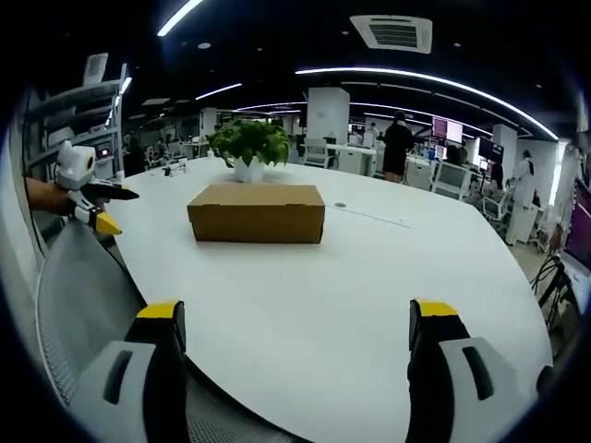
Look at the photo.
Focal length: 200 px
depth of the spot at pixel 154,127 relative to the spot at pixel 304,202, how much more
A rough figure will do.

4.3m

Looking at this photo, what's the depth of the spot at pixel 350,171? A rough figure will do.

3.2m

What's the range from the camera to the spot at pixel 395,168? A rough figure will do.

2.5m

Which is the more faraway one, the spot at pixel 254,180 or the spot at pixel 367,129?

the spot at pixel 367,129

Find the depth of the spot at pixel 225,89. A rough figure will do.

4.6m

